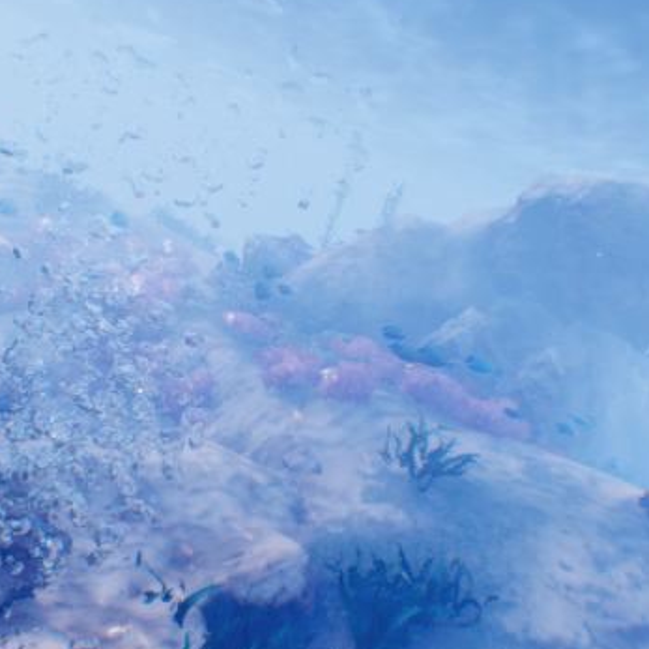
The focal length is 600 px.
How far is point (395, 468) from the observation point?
36.6 feet

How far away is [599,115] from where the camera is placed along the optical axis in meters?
25.3

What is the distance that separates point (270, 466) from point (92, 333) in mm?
7545

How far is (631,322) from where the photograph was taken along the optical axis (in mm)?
18467

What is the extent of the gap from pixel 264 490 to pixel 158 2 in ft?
97.7

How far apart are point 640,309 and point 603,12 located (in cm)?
799

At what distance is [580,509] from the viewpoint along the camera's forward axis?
10.8 metres

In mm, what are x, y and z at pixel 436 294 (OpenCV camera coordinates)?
(3137, -850, 17971)

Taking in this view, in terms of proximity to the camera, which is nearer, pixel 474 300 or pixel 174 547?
pixel 174 547

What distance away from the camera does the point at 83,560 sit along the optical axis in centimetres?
676

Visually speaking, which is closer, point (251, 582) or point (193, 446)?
point (251, 582)

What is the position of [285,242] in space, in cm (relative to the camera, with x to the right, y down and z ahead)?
(-148, -283, 2076)

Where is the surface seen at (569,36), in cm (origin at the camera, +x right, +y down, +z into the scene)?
(718, -862, 1915)

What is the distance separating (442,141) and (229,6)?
1800cm

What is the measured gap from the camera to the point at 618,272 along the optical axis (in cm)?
1710

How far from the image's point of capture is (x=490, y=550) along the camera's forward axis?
9.35 metres

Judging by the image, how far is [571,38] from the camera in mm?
19223

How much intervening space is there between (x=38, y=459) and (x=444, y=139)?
36797mm

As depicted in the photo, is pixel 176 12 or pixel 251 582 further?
pixel 176 12

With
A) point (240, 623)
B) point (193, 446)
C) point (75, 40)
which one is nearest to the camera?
point (240, 623)

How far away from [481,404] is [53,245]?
1493 cm

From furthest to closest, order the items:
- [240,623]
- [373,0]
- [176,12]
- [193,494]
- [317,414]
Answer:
1. [176,12]
2. [373,0]
3. [317,414]
4. [193,494]
5. [240,623]

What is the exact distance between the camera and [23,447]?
7.51m
